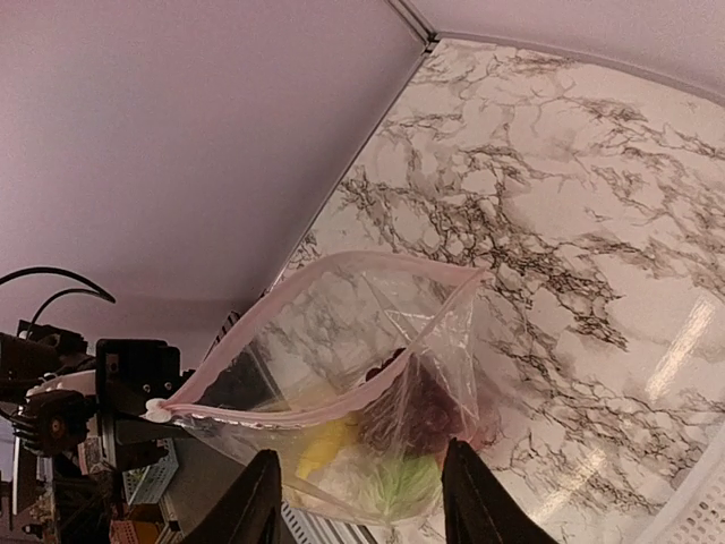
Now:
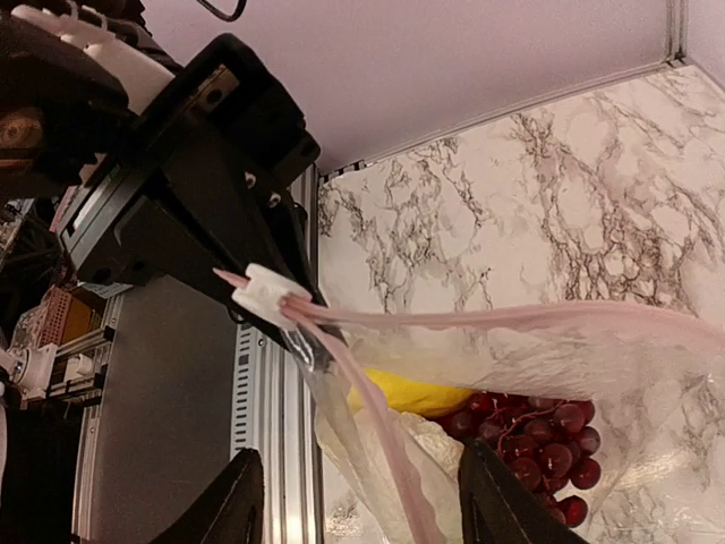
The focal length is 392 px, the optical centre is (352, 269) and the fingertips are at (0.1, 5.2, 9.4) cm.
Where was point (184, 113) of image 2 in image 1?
[108, 381]
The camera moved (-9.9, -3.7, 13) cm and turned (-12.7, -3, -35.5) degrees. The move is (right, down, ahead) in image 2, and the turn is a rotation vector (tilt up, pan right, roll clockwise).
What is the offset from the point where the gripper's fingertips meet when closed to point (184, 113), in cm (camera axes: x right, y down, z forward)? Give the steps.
In image 1: (108, 381)
Lens distortion: too large to triangulate
Depth: about 11.0 cm
Right of the camera: about -5.4 cm
Down from the camera: about -4.9 cm
Offset = (right, down, depth) - fingertips = (-5.4, -4.9, 11.0) - (0.1, 5.2, 9.4) = (-5.5, -10.1, 1.6) cm
Between the fingers? no
